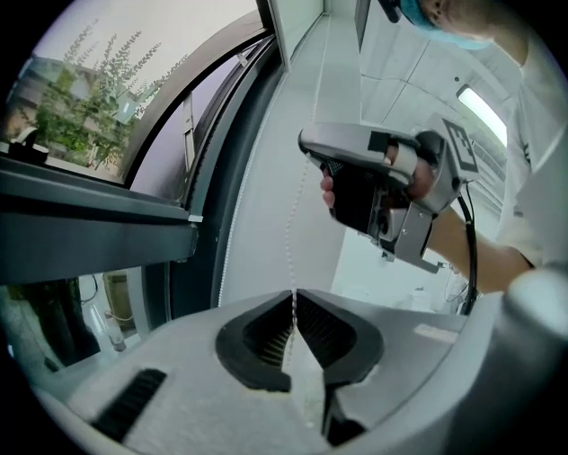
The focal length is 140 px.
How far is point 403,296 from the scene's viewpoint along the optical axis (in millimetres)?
1436

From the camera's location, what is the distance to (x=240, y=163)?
252 millimetres

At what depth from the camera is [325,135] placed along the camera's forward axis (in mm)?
98

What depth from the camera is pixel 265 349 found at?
6.7 centimetres

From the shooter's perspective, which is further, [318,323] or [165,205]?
[165,205]

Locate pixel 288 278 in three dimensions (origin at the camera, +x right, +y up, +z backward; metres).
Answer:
(0.008, -0.101, -0.258)

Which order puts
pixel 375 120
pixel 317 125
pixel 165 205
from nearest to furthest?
pixel 317 125 → pixel 165 205 → pixel 375 120

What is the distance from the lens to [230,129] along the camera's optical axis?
0.830 feet

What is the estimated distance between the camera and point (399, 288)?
146.3cm

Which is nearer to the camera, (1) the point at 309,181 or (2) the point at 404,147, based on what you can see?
(2) the point at 404,147

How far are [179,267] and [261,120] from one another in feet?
1.293

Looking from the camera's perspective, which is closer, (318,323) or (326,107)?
(318,323)

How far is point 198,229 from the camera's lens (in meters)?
0.252

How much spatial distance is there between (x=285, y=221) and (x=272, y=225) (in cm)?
2.6

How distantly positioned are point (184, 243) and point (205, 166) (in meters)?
0.144

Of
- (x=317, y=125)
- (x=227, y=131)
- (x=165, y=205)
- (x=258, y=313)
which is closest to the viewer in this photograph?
(x=258, y=313)

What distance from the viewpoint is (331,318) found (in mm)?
67

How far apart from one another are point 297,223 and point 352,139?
0.603ft

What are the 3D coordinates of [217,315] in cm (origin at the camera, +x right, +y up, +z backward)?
(-4.0, -5.2, -6.8)

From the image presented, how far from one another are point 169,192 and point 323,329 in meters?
0.394

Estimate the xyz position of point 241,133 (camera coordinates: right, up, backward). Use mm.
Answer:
(-92, 200, -249)

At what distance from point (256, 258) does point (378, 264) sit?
1.881 metres

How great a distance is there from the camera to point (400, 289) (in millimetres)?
1459
